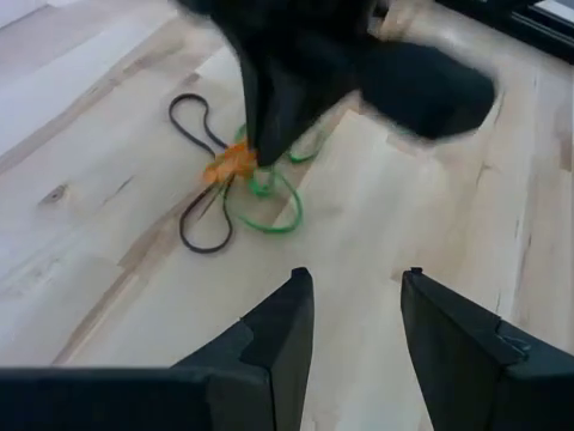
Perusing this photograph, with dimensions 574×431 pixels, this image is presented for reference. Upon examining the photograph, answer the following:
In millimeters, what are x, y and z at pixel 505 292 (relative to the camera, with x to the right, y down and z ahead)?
(158, 56, 265)

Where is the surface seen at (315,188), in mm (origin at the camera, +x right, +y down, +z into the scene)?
(22, -20, 292)

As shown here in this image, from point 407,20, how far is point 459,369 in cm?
48.5

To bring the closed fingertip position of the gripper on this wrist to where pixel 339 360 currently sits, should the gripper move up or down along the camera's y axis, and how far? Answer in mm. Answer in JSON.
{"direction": "down", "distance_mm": 65}

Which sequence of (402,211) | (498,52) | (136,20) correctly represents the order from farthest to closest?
(498,52) > (136,20) > (402,211)

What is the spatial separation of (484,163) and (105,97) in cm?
32.3

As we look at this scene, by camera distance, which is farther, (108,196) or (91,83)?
(91,83)

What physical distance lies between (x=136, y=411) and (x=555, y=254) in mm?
343

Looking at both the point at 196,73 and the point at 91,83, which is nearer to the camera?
the point at 91,83

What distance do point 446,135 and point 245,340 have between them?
115mm

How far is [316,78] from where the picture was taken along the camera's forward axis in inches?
6.91

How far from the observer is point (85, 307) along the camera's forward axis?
221 millimetres

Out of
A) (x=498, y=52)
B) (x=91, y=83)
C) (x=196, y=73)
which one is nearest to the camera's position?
(x=91, y=83)

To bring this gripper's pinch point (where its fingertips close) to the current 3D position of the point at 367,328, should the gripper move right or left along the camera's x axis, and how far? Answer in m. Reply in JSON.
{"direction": "right", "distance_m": 0.030}

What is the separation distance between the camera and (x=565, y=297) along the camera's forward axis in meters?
0.27

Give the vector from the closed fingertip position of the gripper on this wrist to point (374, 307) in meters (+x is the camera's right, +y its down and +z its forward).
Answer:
(0.036, 0.039, 0.137)

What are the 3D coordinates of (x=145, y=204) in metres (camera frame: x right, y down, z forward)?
(-0.092, -0.007, 0.263)

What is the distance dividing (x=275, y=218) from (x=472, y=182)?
179 mm

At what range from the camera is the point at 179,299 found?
0.758 feet

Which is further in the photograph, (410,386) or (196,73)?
(196,73)

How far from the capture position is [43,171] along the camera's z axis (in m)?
0.27

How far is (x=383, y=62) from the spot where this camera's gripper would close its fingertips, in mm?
86

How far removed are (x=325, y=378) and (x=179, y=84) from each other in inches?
10.10

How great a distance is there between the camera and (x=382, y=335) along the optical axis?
235mm

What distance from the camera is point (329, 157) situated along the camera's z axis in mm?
312

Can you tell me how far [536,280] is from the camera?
0.27m

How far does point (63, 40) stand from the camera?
33.9 centimetres
